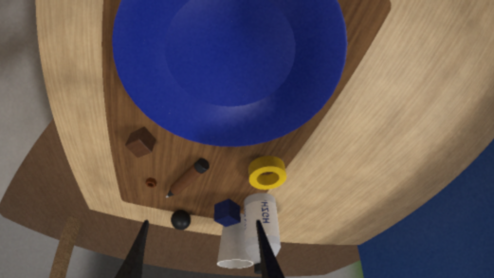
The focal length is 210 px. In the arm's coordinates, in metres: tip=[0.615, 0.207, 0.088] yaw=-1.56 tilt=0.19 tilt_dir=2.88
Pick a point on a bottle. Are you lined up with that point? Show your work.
Bottle: pixel (268, 218)
Going straight down, the gripper lands at: (212, 106)
Error right in the image ≈ 0.086 m
Error up in the image ≈ -0.170 m
Image right, in the arm's axes = (cos(yaw), sin(yaw)) = (cos(-1.56), sin(-1.56)) = (0.011, -1.000)
Image up, in the arm's axes = (-sin(yaw), cos(yaw)) = (1.000, 0.011)
Move = error right · image right + error up · image up = 0.086 · (0.011, -1.000) + (-0.170) · (1.000, 0.011) = (-0.169, -0.088) m
Target = tip + move = (0.615, 0.207) + (-0.169, -0.088) = (0.446, 0.119) m
Distance to move = √((-0.169)² + (-0.088)²) = 0.191 m
Lined up (within 0.02 m)? 0.191 ≥ 0.02, so no
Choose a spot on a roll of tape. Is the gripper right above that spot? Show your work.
Roll of tape: pixel (266, 166)
Going straight down, the gripper lands at: (212, 106)
Error right in the image ≈ 0.069 m
Error up in the image ≈ -0.079 m
Image right, in the arm's axes = (cos(yaw), sin(yaw)) = (cos(-1.56), sin(-1.56)) = (0.011, -1.000)
Image up, in the arm's axes = (-sin(yaw), cos(yaw)) = (1.000, 0.011)
Move = error right · image right + error up · image up = 0.069 · (0.011, -1.000) + (-0.079) · (1.000, 0.011) = (-0.078, -0.070) m
Target = tip + move = (0.615, 0.207) + (-0.078, -0.070) = (0.537, 0.137) m
Distance to move = √((-0.078)² + (-0.070)²) = 0.105 m
Lined up (within 0.02 m)? 0.105 ≥ 0.02, so no
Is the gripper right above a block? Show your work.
Block: pixel (227, 213)
Going straight down, the gripper lands at: (212, 106)
Error right in the image ≈ 0.021 m
Error up in the image ≈ -0.191 m
Image right, in the arm's axes = (cos(yaw), sin(yaw)) = (cos(-1.56), sin(-1.56)) = (0.011, -1.000)
Image up, in the arm's axes = (-sin(yaw), cos(yaw)) = (1.000, 0.011)
Move = error right · image right + error up · image up = 0.021 · (0.011, -1.000) + (-0.191) · (1.000, 0.011) = (-0.191, -0.023) m
Target = tip + move = (0.615, 0.207) + (-0.191, -0.023) = (0.424, 0.184) m
Distance to move = √((-0.191)² + (-0.023)²) = 0.192 m
Lined up (within 0.02 m)? 0.192 ≥ 0.02, so no
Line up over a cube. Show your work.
Cube: pixel (140, 142)
Going straight down, the gripper lands at: (212, 106)
Error right in the image ≈ -0.084 m
Error up in the image ≈ -0.035 m
Image right, in the arm's axes = (cos(yaw), sin(yaw)) = (cos(-1.56), sin(-1.56)) = (0.011, -1.000)
Image up, in the arm's axes = (-sin(yaw), cos(yaw)) = (1.000, 0.011)
Move = error right · image right + error up · image up = -0.084 · (0.011, -1.000) + (-0.035) · (1.000, 0.011) = (-0.036, 0.084) m
Target = tip + move = (0.615, 0.207) + (-0.036, 0.084) = (0.579, 0.291) m
Distance to move = √((-0.036)² + 0.084²) = 0.091 m
Lined up before the move (within 0.02 m)? 0.091 ≥ 0.02, so no
